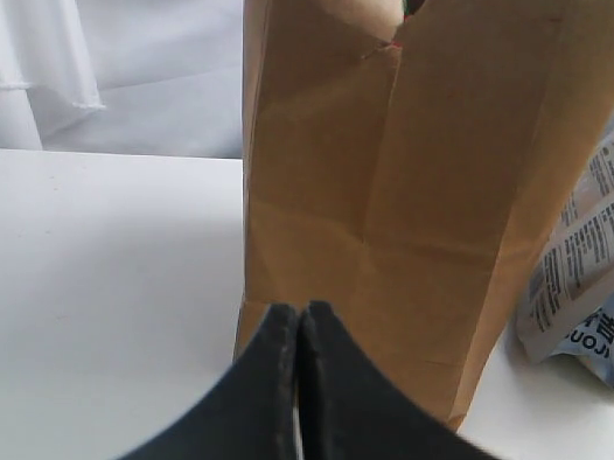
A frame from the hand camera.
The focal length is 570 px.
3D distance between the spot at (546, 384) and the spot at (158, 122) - 69 cm
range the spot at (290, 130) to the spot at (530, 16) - 10 cm
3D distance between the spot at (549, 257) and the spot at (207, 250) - 28 cm
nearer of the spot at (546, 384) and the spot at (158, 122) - the spot at (546, 384)
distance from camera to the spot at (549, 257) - 44 cm
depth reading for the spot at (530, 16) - 20 cm
